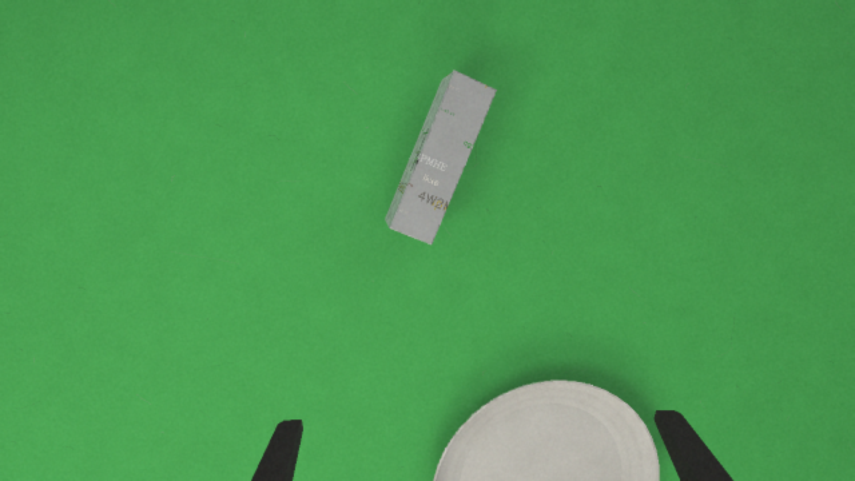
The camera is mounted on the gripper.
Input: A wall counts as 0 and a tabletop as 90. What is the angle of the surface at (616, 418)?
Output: Approx. 68 deg.
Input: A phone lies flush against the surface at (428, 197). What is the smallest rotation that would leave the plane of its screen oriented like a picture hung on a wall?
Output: Approx. 90 deg.
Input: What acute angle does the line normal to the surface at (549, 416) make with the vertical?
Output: Approx. 0 deg.
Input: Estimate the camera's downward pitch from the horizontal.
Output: Approx. 78 deg.
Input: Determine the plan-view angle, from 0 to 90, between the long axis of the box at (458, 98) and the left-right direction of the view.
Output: Approx. 67 deg.
